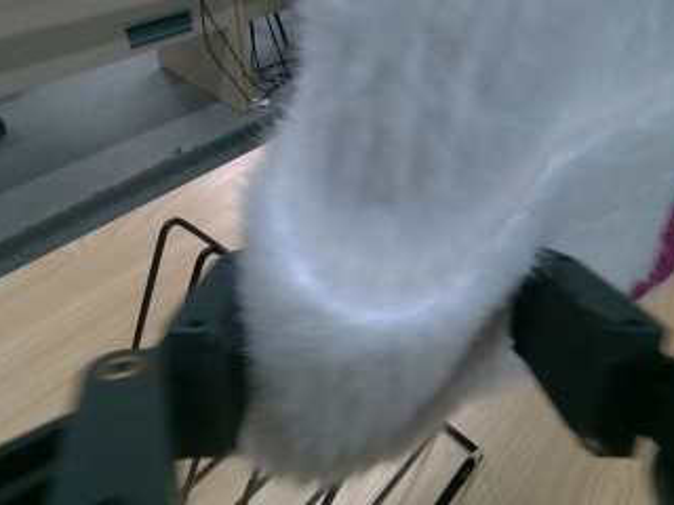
**Tell me the distance between the camera and point (x=597, y=97). Measure in inches. Roughly is fine.**
I'd say 4 inches.

**Estimate depth: point (x=582, y=419). Measure in inches. Roughly is fine.**
About 3 inches from the camera.

**I'd like the distance from the camera to point (x=613, y=394). Measure in inches. Roughly is fine.**
It's roughly 3 inches from the lens.

